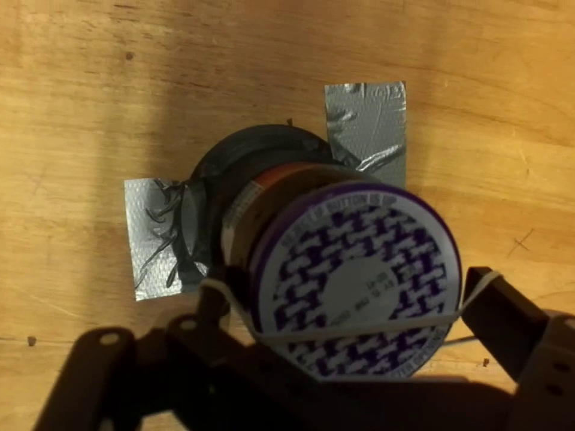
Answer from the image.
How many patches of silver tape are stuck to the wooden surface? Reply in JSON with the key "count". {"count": 2}
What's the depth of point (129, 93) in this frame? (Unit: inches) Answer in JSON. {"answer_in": 9.0}
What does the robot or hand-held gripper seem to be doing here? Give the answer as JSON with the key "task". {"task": "gripping a jar at a round black holder taped to the table"}
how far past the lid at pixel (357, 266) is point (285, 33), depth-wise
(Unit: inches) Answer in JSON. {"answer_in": 3.8}
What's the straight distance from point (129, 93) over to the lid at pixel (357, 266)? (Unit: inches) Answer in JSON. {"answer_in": 6.3}
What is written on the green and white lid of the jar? The lid is purple and white, not green; part of its text reads "button is up".
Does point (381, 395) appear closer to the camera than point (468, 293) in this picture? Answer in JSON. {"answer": true}
